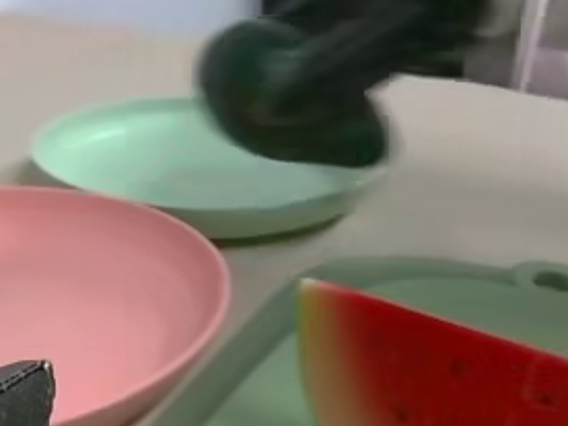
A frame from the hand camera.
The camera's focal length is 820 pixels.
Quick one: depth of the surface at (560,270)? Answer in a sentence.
The camera sees the surface at (560,270) at a depth of 362 millimeters.

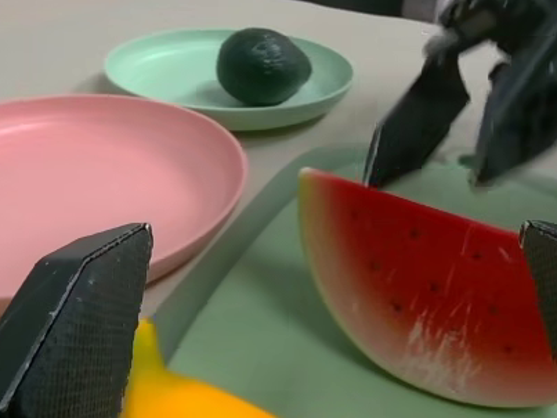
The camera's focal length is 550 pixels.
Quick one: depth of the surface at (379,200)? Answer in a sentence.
The camera sees the surface at (379,200) at a depth of 178 millimeters.

